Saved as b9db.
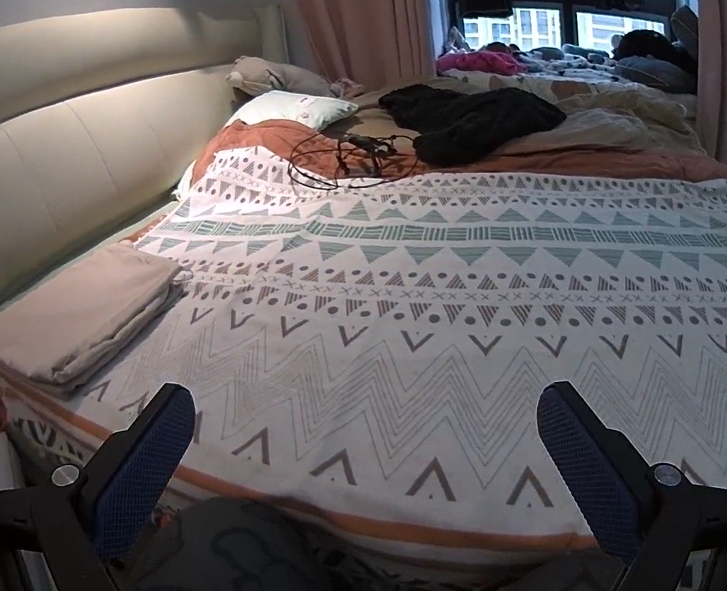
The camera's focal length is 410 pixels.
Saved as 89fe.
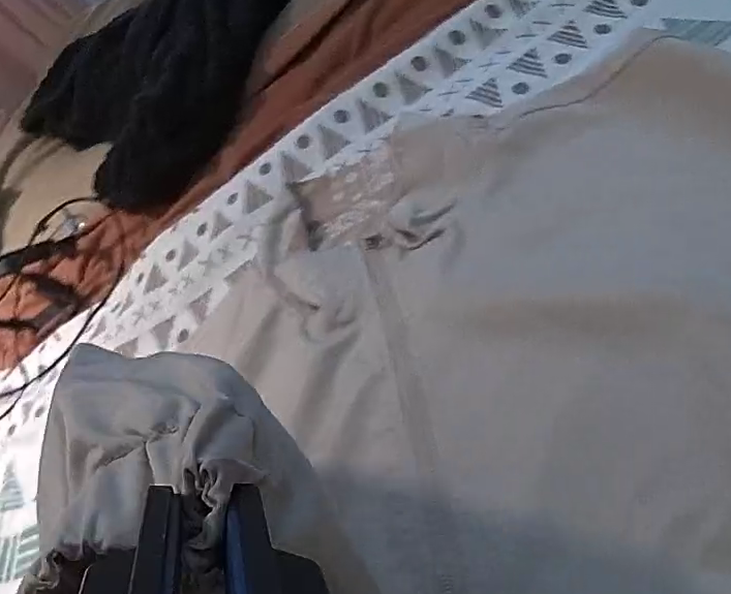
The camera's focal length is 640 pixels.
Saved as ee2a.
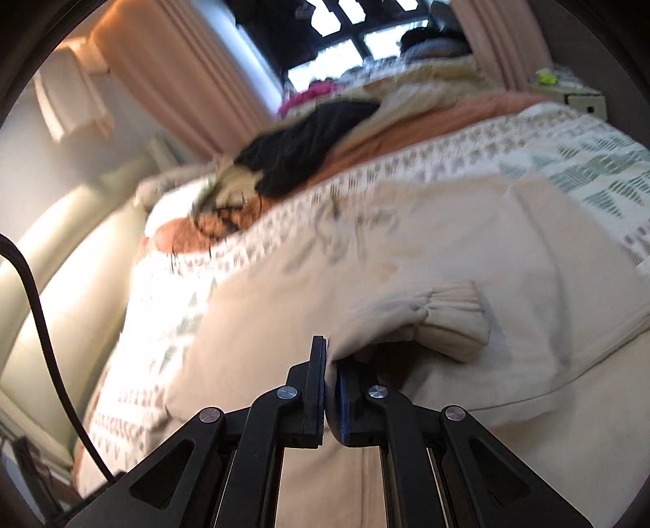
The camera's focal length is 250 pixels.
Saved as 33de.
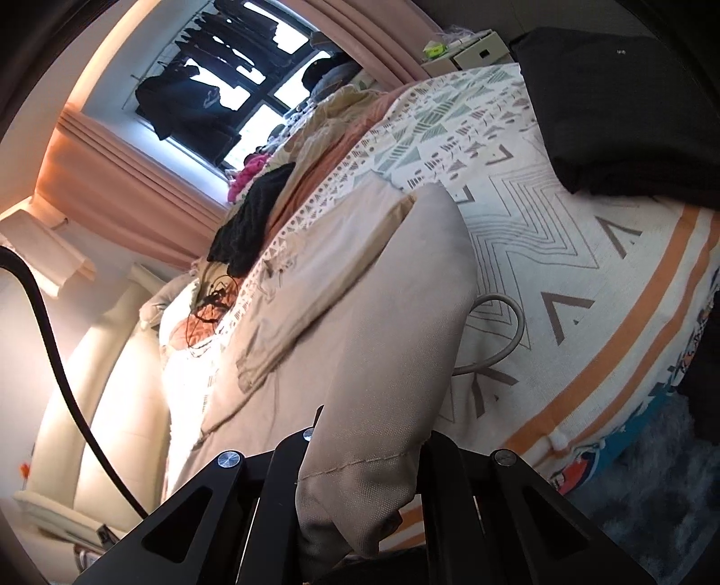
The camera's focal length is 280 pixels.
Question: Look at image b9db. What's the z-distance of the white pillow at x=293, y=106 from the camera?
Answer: About 121.8 cm.

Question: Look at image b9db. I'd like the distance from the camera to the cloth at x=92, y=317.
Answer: Maybe 50.8 cm.

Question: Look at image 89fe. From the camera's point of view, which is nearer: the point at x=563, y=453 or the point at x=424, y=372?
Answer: The point at x=563, y=453 is the nearer one.

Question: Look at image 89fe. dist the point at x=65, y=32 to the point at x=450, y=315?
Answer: Best guess: 126.1 cm.

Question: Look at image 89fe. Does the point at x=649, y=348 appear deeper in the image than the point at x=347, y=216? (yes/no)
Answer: No

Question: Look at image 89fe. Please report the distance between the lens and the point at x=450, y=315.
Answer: Depth: 36.7 cm.

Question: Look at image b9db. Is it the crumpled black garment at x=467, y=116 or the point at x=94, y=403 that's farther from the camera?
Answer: My answer is the crumpled black garment at x=467, y=116.

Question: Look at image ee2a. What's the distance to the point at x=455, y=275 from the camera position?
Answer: 24.1 cm.

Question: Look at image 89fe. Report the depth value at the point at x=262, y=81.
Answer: Approximately 71.2 cm.

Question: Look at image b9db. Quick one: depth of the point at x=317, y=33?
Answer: The camera is 161.2 cm from the point at x=317, y=33.

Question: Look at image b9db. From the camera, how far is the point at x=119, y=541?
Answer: 6.6 cm.

